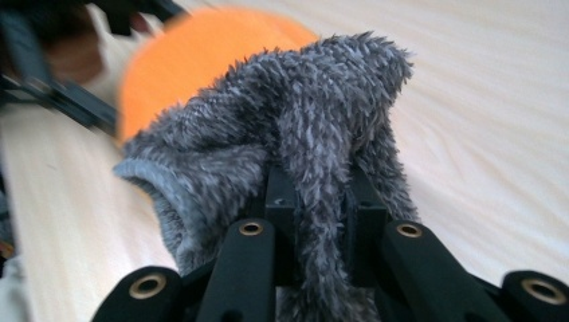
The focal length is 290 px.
the surface at (x=361, y=129) depth estimate (millimetres)	89
the surface at (x=289, y=97) depth estimate (millimetres)	87
the surface at (x=342, y=181) depth estimate (millimetres)	81
the surface at (x=277, y=118) depth estimate (millimetres)	91
